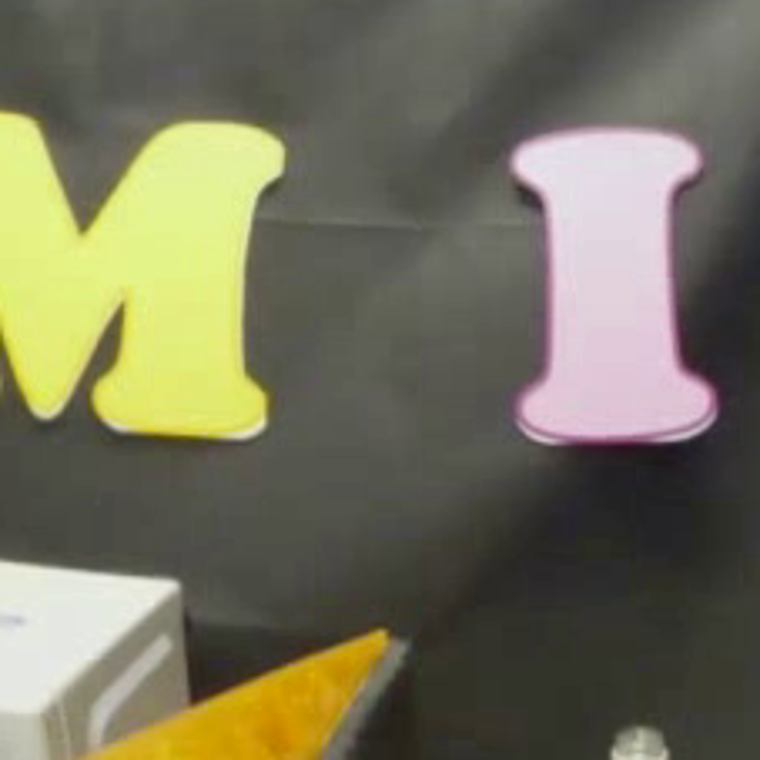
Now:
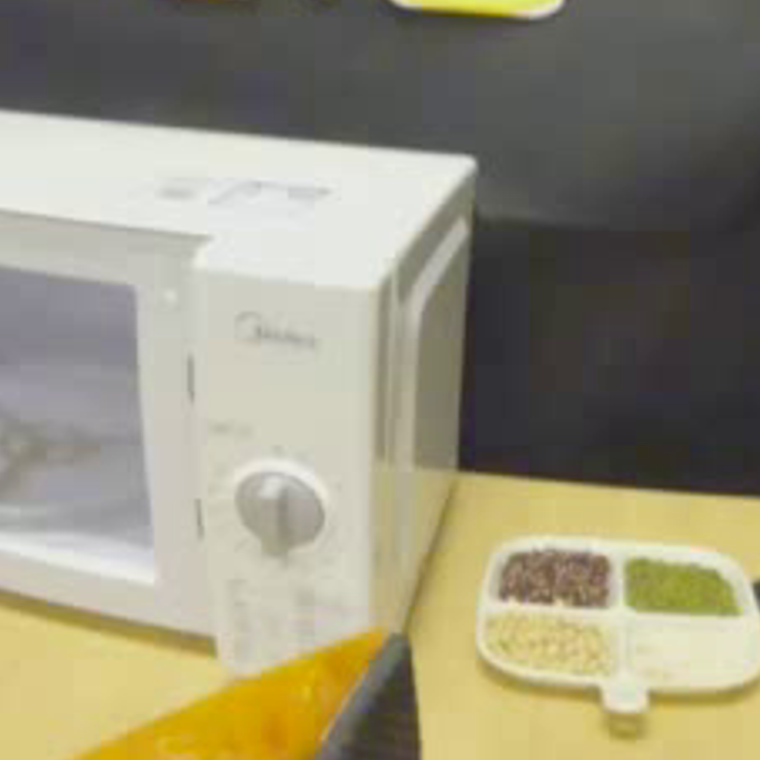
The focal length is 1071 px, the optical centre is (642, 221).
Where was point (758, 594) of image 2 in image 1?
out of view
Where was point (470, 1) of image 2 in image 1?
[179, 426]
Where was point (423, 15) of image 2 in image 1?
[137, 438]
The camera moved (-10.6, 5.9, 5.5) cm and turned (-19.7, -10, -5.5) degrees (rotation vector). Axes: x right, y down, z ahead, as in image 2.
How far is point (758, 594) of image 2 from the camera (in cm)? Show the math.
Match in image 1: out of view, so can't triangulate
Depth by eye ≈ 64.5 cm
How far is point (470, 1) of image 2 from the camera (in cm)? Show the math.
Match in image 1: (179, 426)
Lens distortion: too large to triangulate
Depth by eye ≈ 85.1 cm
